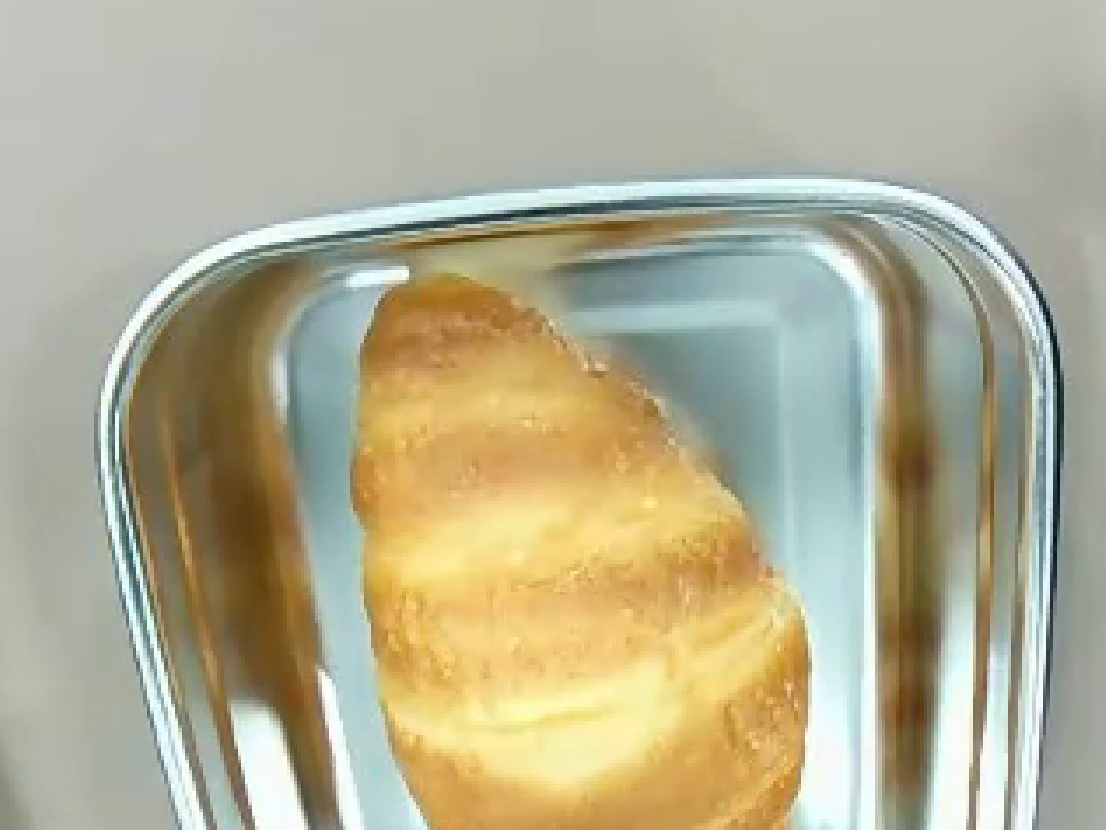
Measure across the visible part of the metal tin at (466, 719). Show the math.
Physical size ≈ 12.7 cm
Edges: (155, 733), (1040, 695)
Size in the image = √((1040 - 155)² + (733 - 695)²) = 886 px
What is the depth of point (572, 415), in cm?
18.1
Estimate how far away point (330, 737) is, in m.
0.230
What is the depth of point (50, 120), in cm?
18.8
